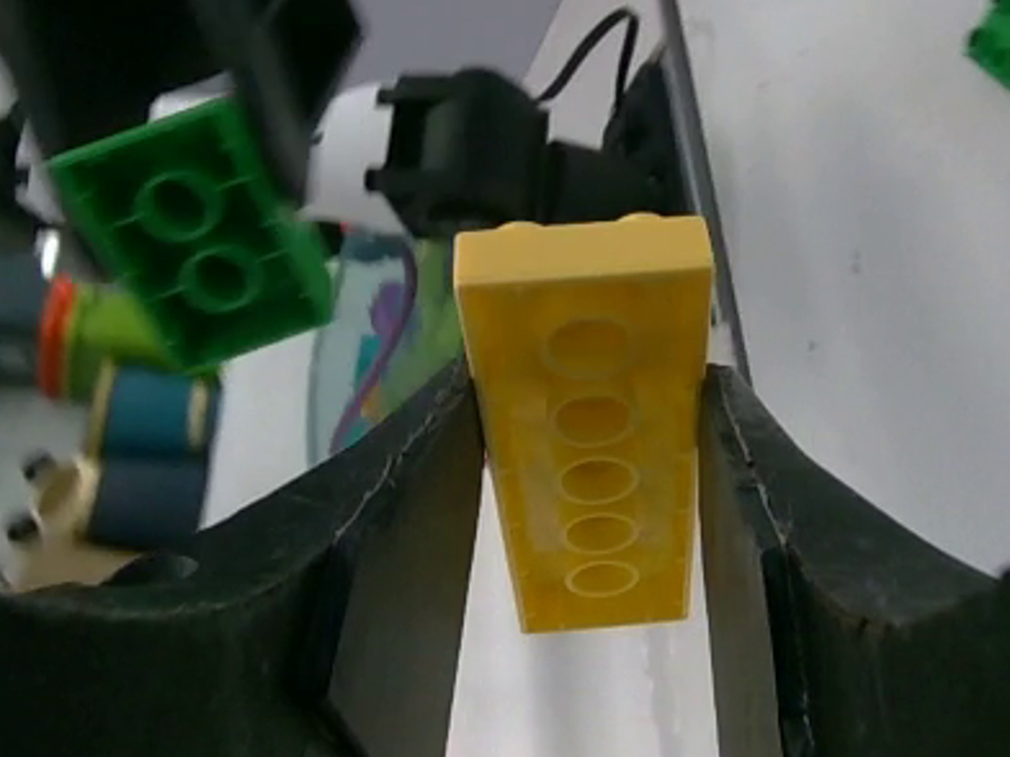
Project the centers of the green lego @ <176, 204> and the yellow lego @ <583, 315> onto the image's horizontal axis. Which end of the resulting interval, left or right, comes from the green lego @ <176, 204>? Left.
Which way would a fan aimed from the yellow lego @ <583, 315> at the green lego @ <176, 204> push the air, right or left as seen by the camera? Left.
